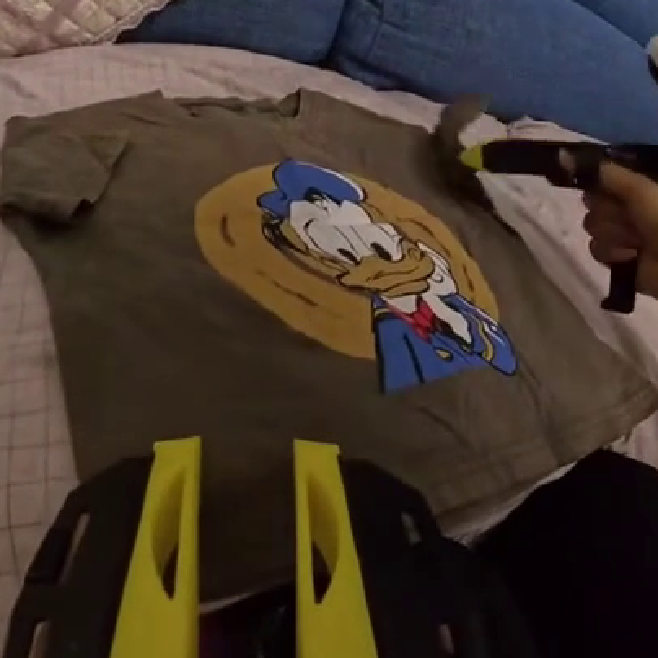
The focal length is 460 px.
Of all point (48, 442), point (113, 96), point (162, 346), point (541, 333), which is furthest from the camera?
point (113, 96)

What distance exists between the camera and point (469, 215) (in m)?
0.827

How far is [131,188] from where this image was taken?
0.593m

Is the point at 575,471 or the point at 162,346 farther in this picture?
the point at 575,471

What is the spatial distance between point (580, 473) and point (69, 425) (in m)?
0.594

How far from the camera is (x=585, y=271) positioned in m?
0.891

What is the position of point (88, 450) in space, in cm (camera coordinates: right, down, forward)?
(-19.7, 9.3, 33.2)

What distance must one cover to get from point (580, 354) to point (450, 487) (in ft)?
1.183

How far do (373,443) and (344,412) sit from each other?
1.59 inches

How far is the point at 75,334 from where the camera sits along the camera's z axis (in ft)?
1.305

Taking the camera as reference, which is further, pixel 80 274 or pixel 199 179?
pixel 199 179

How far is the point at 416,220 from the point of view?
74.0cm

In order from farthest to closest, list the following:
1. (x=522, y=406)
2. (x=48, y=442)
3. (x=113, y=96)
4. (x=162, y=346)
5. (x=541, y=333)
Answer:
(x=113, y=96)
(x=541, y=333)
(x=522, y=406)
(x=162, y=346)
(x=48, y=442)

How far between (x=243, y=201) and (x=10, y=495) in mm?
481

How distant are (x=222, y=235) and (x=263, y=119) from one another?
41.4 cm

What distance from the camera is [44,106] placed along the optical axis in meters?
0.734

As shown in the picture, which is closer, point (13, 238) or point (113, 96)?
point (13, 238)

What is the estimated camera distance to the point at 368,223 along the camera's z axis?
684 mm

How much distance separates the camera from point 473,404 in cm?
49.5

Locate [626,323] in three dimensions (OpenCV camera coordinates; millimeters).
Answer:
(579, -41, 813)

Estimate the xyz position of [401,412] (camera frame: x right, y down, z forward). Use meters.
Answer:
(0.074, 0.081, 0.454)

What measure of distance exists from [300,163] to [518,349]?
17.65 inches

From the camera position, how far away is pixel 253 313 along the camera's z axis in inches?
18.75
